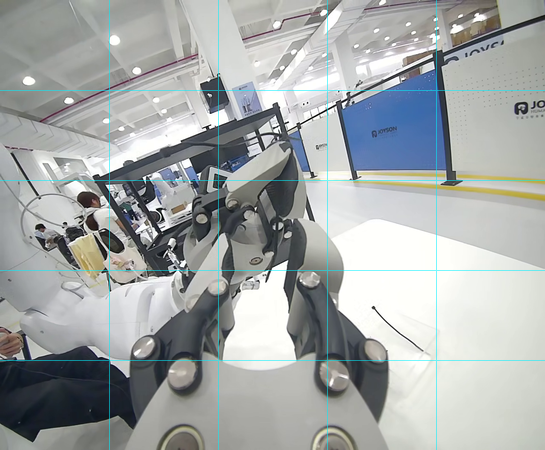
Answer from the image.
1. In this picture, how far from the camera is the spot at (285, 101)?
about 5.34 m
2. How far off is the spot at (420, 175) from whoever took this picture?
about 2.42 m
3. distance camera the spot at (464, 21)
about 3.45 m
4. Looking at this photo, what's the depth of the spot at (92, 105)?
about 3.46 m
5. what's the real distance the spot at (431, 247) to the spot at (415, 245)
about 0.03 m
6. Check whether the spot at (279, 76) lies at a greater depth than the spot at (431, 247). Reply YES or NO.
YES
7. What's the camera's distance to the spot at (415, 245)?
about 0.51 m
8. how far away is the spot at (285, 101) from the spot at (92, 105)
about 4.22 m
